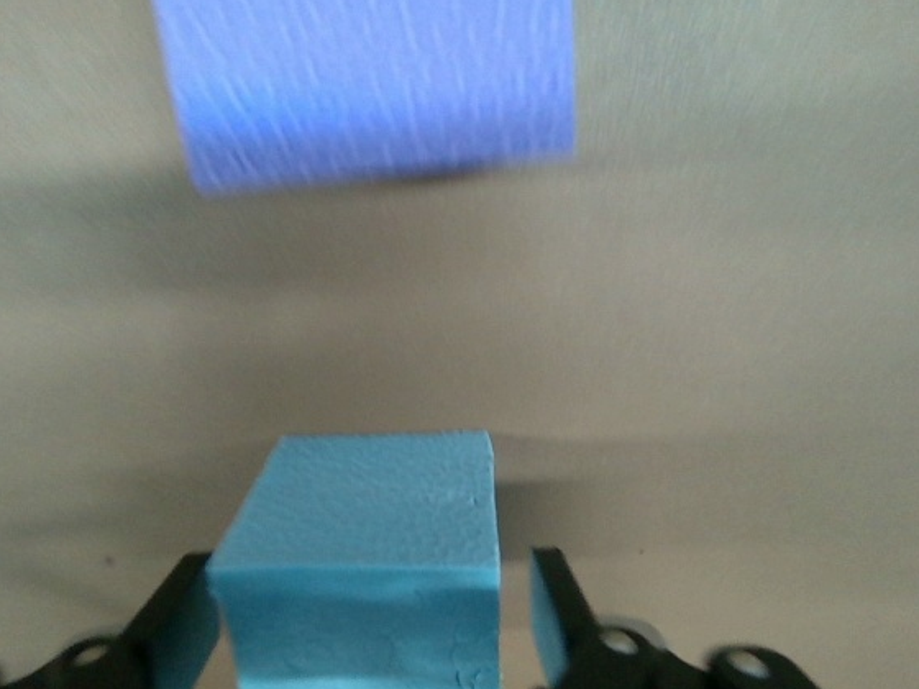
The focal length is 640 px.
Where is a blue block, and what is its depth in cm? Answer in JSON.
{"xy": [355, 566], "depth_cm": 11.6}
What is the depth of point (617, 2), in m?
0.135
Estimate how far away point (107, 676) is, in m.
0.099
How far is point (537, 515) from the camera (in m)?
0.177
